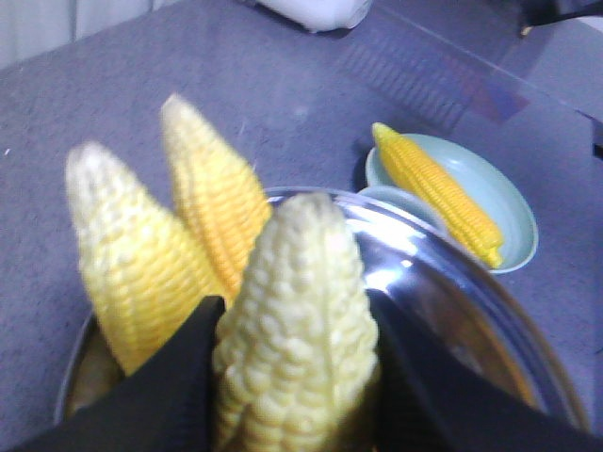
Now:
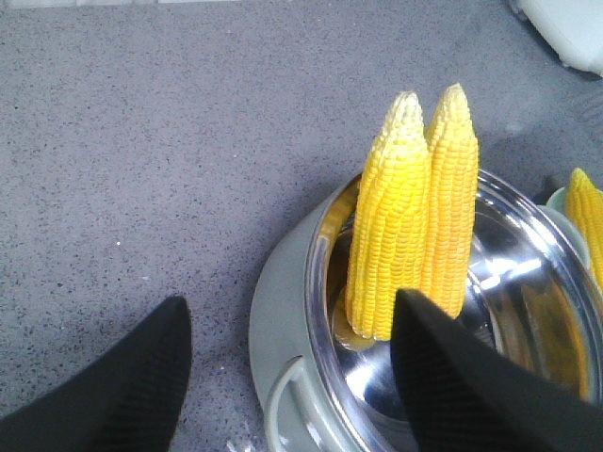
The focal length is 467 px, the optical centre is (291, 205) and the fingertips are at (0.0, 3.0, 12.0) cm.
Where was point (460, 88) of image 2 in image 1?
[178, 103]
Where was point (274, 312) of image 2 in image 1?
out of view
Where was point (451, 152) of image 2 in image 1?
[215, 196]
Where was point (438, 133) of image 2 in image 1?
[183, 180]
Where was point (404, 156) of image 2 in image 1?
[132, 254]
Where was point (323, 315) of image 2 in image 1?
out of view
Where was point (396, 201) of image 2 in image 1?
[162, 329]
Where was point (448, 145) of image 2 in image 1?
[205, 190]
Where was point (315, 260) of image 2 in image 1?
out of view
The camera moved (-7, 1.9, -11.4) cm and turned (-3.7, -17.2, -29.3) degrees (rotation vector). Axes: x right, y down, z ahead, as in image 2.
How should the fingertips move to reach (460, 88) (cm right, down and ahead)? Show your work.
Same point in image 1: (178, 103)
Lens distortion: small
With the camera's turn undone = (178, 103) rotated by (3.7, 17.2, 29.3) degrees = (386, 66)
Disparity in x = 386 - 460 = -74 px
Pixels from centre = 386 - 291 = 95 px
Depth = (focal length * move right - pixels from centre * move ahead) / disparity = (467 * (-7) - 95 * (-11.4)) / (-74) = (-3269 - (-1083)) / (-74) = -2186 / (-74) = 29.5 cm
Right of the camera: about 10.6 cm
Down from the camera: about -7.3 cm
Offset = (right, down, depth) - fingertips = (10.6, -7.3, 29.5) - (0.0, 3.0, 12.0) = (10.6, -10.3, 17.5) cm
Would the fingertips close on that exact spot? no
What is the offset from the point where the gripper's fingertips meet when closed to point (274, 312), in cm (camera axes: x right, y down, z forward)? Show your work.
Same point in image 1: out of view, so can't triangulate
Depth by eye: about 29.9 cm
Right of the camera = (x - centre x) * depth / focal length = (274 - 291) * 29.9 / 467 = -1.1 cm
Down from the camera = (y - centre y) * depth / focal length = (312 - 205) * 29.9 / 467 = 6.9 cm
Offset = (right, down, depth) - fingertips = (-1.1, 6.9, 29.9) - (0.0, 3.0, 12.0) = (-1.1, 3.9, 17.9) cm
Would the fingertips close on that exact spot? no
